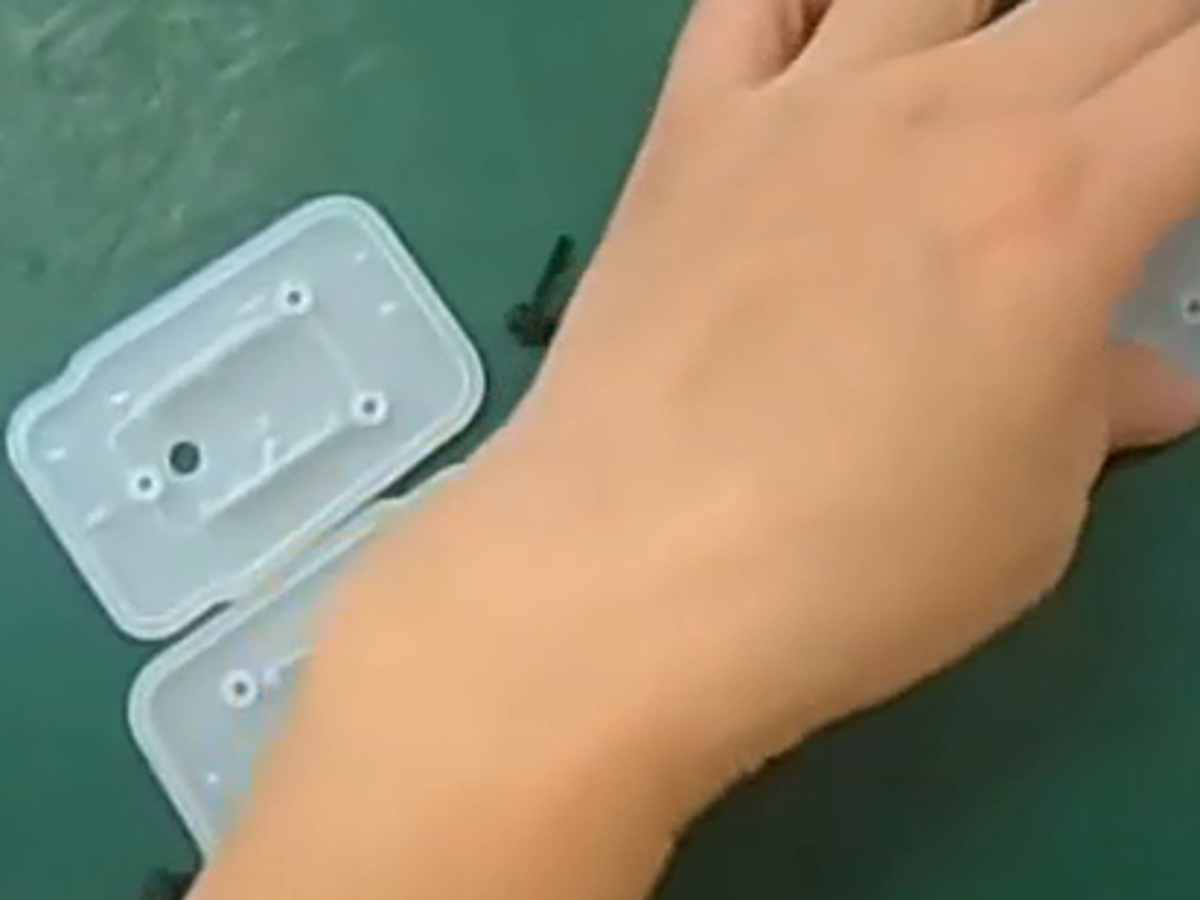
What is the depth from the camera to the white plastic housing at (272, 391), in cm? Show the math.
Opposite edges: (60, 546), (440, 293)
Real size across the line of sight ≈ 7.1 cm
Apparent size = sqrt((440 - 60)^2 + (546 - 293)^2) = 457 px
Focal length ≈ 1870 px
Distance from the camera = focal length * real size / apparent size = 1870 * 7.1 / 457 = 29.1 cm
